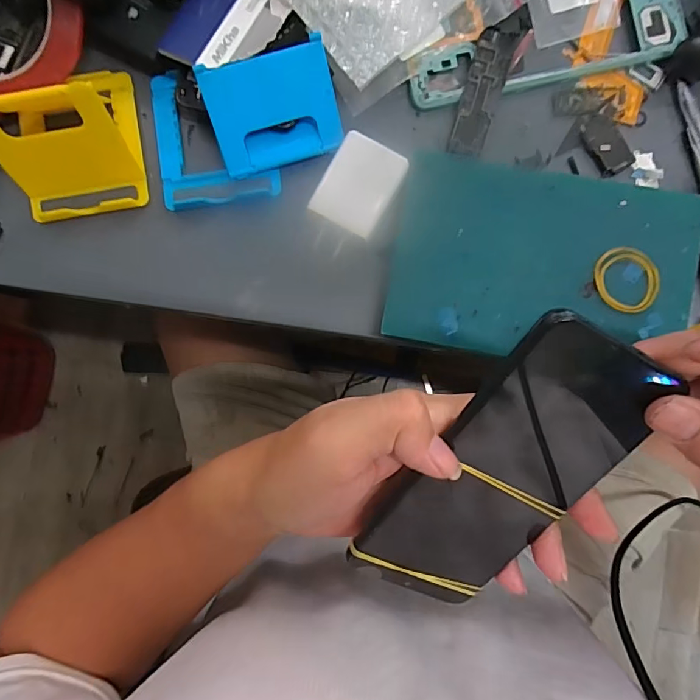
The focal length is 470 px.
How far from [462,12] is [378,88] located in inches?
2.54

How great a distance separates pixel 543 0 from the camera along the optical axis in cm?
27.7

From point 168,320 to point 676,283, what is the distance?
51.4 cm

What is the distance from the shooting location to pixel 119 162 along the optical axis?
10.56 inches

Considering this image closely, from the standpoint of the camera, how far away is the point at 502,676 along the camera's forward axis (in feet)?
0.751

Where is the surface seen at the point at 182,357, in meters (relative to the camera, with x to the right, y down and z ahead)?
(-0.207, 0.009, 0.576)

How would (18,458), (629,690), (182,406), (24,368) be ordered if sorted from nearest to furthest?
(629,690), (182,406), (24,368), (18,458)

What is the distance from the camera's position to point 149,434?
3.236ft

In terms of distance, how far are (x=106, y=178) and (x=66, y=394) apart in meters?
0.879

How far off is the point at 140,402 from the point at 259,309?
0.832m

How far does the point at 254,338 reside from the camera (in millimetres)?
612

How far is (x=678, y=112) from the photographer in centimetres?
27.7

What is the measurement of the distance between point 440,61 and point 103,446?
99.2 centimetres

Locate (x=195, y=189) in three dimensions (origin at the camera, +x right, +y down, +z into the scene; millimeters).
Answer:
(-94, -97, 283)

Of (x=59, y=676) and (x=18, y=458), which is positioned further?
(x=18, y=458)

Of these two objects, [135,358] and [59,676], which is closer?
[59,676]

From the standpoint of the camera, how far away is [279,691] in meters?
0.203

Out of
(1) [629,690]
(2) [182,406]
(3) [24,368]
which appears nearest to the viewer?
(1) [629,690]

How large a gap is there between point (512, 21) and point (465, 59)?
0.108 feet

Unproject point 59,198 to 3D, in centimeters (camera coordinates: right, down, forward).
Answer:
(-17.1, -8.9, 27.6)

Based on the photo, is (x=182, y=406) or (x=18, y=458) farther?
(x=18, y=458)

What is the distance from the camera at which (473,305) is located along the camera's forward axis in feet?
0.859

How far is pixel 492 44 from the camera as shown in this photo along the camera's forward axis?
0.893 feet
